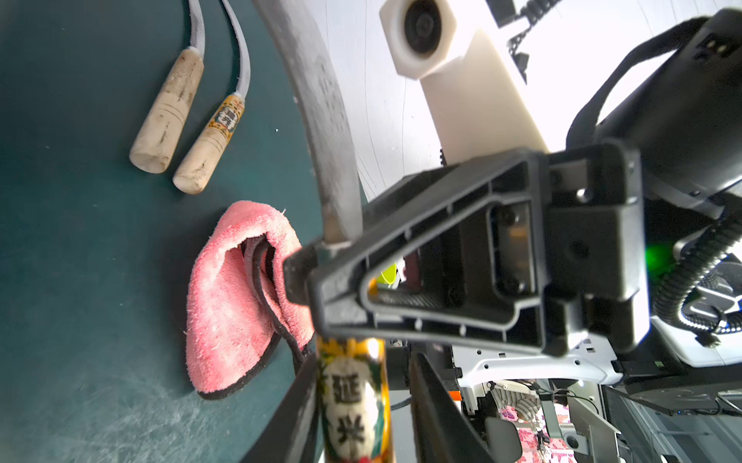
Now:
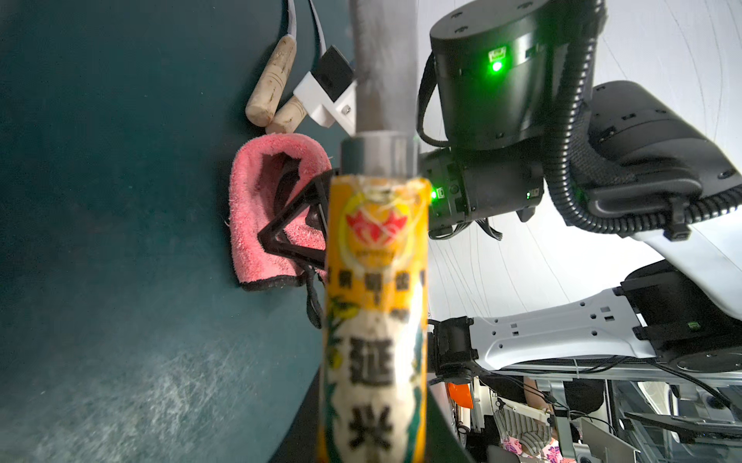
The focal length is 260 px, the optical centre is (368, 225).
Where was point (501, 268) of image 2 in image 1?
hidden
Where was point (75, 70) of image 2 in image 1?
out of view
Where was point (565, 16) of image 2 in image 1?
moved
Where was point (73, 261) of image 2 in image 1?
out of view
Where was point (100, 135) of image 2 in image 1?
out of view
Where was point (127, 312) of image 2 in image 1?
out of view
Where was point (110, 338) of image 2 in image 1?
out of view
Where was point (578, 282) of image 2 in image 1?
hidden
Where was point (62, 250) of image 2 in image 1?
out of view
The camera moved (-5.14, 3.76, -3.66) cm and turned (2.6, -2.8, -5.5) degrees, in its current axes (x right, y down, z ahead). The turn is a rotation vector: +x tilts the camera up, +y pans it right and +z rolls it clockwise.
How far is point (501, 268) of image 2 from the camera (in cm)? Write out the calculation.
Same point in image 1: hidden, so can't triangulate
Estimated depth ~ 66.8 cm
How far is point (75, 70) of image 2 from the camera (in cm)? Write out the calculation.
Same point in image 1: out of view, so can't triangulate
Estimated depth ~ 13.0 cm
